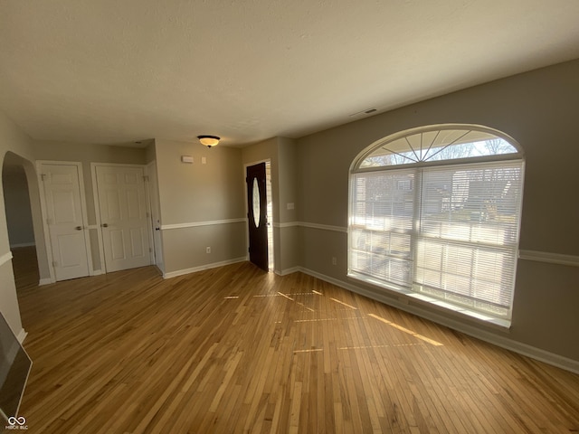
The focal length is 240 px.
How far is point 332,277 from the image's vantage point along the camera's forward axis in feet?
12.9

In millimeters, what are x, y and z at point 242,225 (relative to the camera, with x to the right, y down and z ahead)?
(-1032, 190, 5250)

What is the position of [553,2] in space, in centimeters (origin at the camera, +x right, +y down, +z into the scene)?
(142, -116, 128)

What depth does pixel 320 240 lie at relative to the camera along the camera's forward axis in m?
4.09

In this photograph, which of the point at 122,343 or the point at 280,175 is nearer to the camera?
the point at 122,343

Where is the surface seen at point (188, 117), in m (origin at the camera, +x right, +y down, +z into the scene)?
(-1.26, -1.25, 2.96)

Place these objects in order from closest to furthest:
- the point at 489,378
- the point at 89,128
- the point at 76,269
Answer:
the point at 489,378, the point at 89,128, the point at 76,269

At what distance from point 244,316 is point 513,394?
248cm

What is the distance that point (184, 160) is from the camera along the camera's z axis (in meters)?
4.31

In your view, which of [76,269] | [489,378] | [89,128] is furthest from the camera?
[76,269]

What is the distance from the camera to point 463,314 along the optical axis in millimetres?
2453

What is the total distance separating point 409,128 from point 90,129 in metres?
4.33

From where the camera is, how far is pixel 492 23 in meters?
1.43

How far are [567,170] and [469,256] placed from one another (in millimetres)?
1026

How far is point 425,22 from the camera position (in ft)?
4.64

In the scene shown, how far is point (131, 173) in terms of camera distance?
186 inches

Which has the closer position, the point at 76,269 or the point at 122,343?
the point at 122,343

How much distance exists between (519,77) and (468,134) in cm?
55

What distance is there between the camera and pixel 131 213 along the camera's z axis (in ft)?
15.7

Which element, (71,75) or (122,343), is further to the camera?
(122,343)

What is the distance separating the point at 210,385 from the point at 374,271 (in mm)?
2456

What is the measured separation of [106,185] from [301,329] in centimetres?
450

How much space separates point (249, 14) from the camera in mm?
1301
